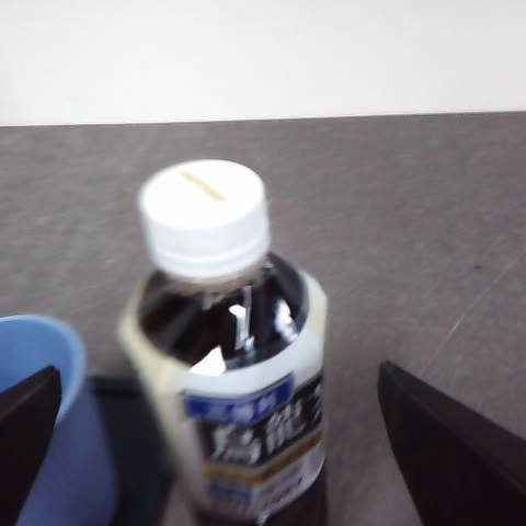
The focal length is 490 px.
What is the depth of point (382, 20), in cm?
53.2
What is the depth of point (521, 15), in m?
0.51
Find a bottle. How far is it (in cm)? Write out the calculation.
Location: (221, 331)
Endpoints: (120, 341), (323, 343)
Size in pixels = sqrt((323 - 120)^2 + (343 - 341)^2) = 203 px
True size: about 5.7 cm
Distance from the camera = focal length * true size / size in pixels = 490 * 5.7 / 203 = 13.8 cm
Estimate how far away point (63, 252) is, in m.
0.45
